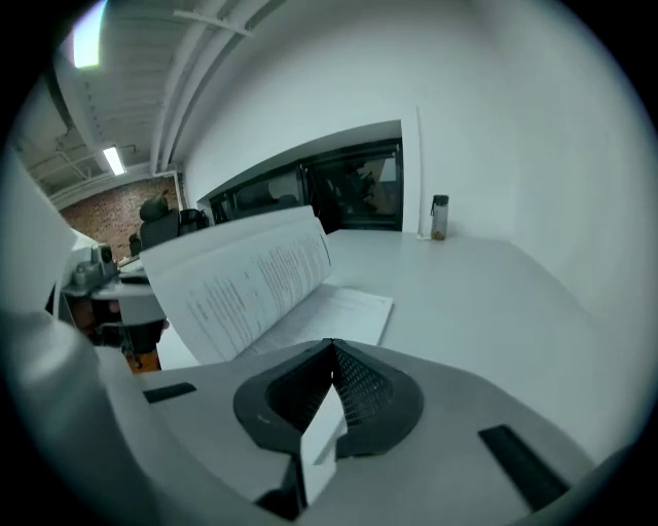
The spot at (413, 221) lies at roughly 76.2 centimeters from the camera.
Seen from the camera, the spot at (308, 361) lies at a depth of 8.0 centimeters.
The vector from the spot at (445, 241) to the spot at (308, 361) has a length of 72.0 centimeters.
